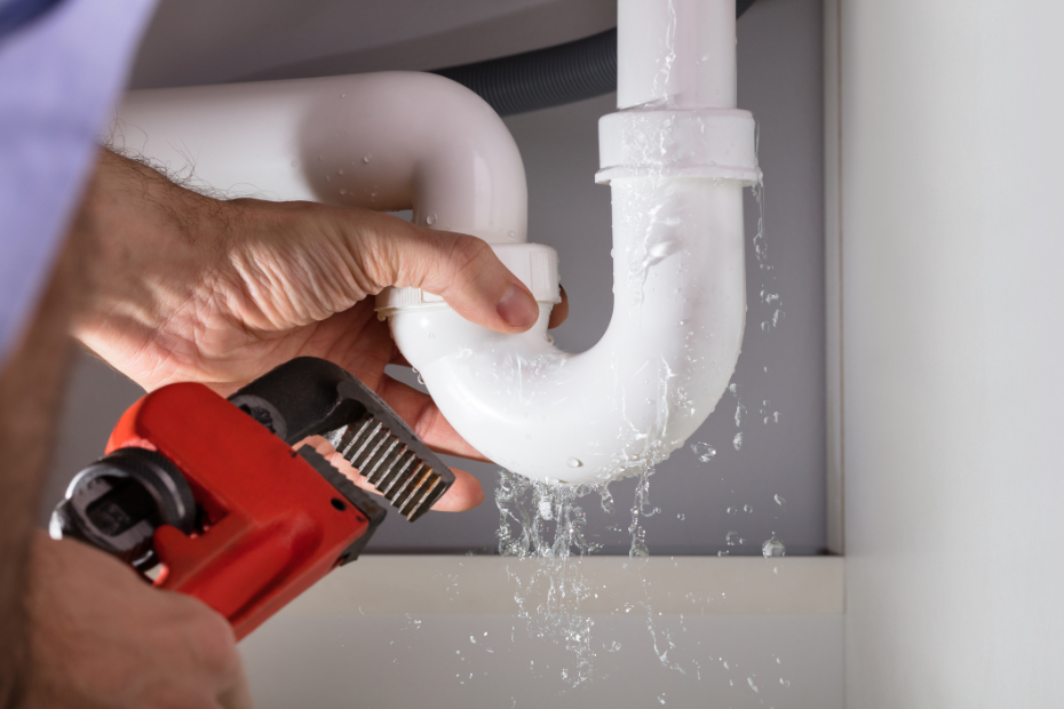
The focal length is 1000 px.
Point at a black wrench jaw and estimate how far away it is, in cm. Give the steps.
Position in the image: (348, 430)
Edges: (263, 375), (446, 490)
Apparent size = √((446 - 263)² + (490 - 375)²) = 216 px
Actual size ≈ 6.6 cm
Distance = focal length · actual size / apparent size = 1000 · 6.6 / 216 = 30.6 cm
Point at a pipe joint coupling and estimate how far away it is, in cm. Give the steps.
Position in the image: (679, 144)
Edges: (598, 144), (755, 145)
Apparent size = √((755 - 598)² + (145 - 144)²) = 157 px
Actual size ≈ 4.9 cm
Distance = focal length · actual size / apparent size = 1000 · 4.9 / 157 = 31.2 cm
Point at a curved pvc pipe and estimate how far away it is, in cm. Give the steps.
Position in the image: (341, 148)
Edges: (118, 117), (523, 172)
Apparent size = √((523 - 118)² + (172 - 117)²) = 409 px
Actual size ≈ 15.0 cm
Distance = focal length · actual size / apparent size = 1000 · 15.0 / 409 = 36.7 cm
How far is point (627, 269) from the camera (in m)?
0.325
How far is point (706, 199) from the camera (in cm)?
31.6
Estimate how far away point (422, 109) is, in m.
0.357
